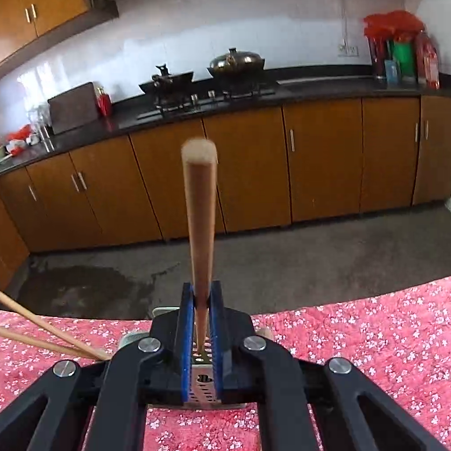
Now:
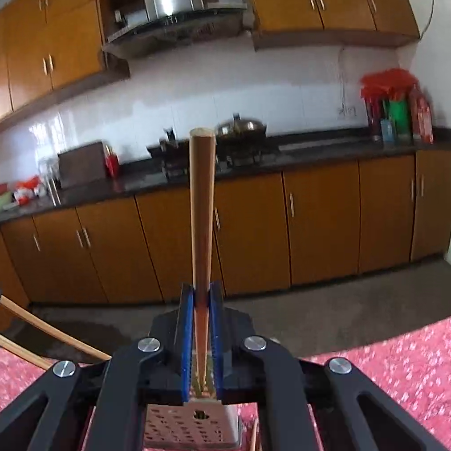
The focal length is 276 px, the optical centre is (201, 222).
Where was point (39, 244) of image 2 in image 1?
[35, 193]
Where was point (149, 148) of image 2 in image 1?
[142, 86]
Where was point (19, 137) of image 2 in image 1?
[7, 89]
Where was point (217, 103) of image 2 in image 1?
[211, 37]
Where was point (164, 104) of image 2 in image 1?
[155, 41]
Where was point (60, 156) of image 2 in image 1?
[50, 102]
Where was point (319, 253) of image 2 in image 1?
[320, 190]
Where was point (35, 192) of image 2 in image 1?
[28, 141]
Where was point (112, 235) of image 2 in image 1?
[108, 176]
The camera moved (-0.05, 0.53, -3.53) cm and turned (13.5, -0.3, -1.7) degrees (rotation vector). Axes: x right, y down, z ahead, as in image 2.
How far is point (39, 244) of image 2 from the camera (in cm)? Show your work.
In image 1: (35, 193)
Lens distortion: too large to triangulate
Estimated depth ≈ 161.8 cm
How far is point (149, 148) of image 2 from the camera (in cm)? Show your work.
In image 1: (142, 86)
Lens distortion: too large to triangulate
Estimated depth ≈ 154.9 cm
